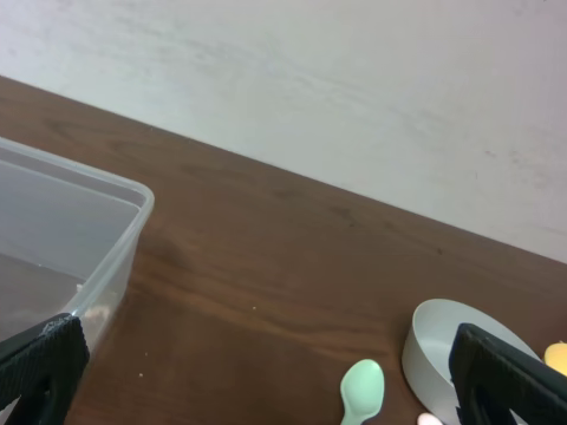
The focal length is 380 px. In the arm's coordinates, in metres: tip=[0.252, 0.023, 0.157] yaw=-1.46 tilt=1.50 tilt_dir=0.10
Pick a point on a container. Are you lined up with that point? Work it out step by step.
Container: at (14, 223)
Where the gripper would land if lowered vertically: below the picture
Gap right in the picture: about -0.170 m
Gap up in the picture: about 0.183 m
Picture right, in the arm's axes = (cos(yaw), sin(yaw)) = (cos(-1.46), sin(-1.46)) = (0.111, -0.994)
Picture up, in the arm's axes = (-sin(yaw), cos(yaw)) = (0.994, 0.111)
Move = gap right * picture right + gap up * picture up = -0.170 * (0.111, -0.994) + 0.183 * (0.994, 0.111) = (0.163, 0.189) m
Goal = tip + move = (0.252, 0.023) + (0.163, 0.189) = (0.415, 0.212) m
Length of the move = sqrt(0.163^2 + 0.189^2) = 0.250 m
Lined up (within 0.02 m)? 0.250 >= 0.02, so no
